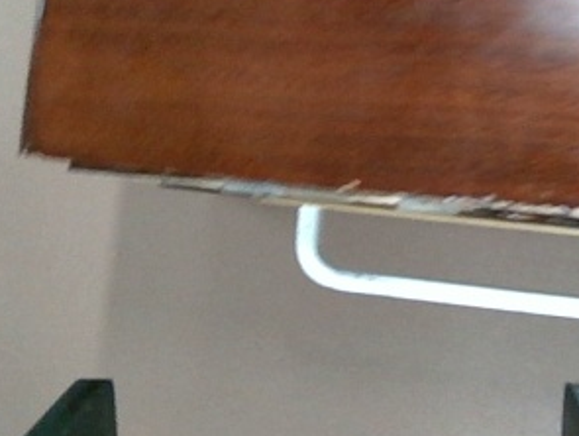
1. What's the camera depth reading for the spot at <2, 264> (inches)?
19.7 inches.
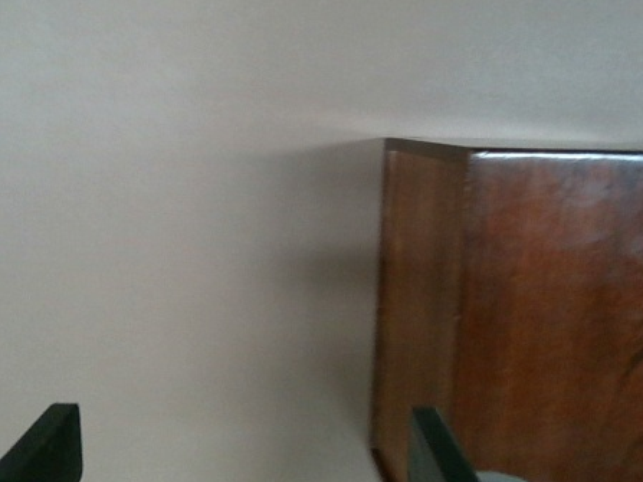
2. What's the camera depth reading for the spot at <292, 46> (inches)?
21.0 inches.
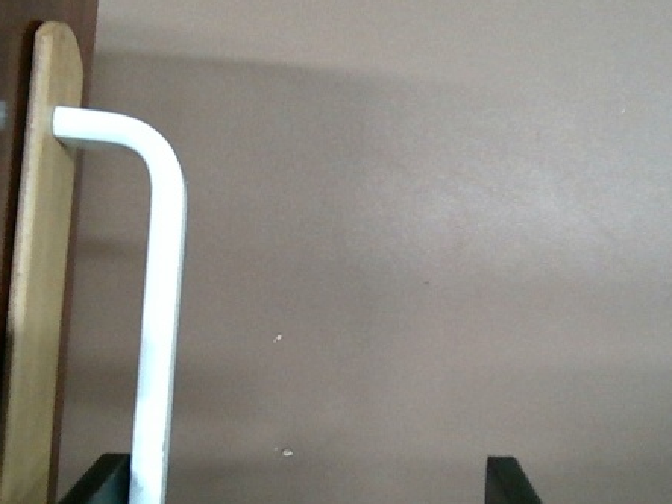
3. What's the camera depth reading for the spot at <229, 76> (inches)?
11.3 inches.
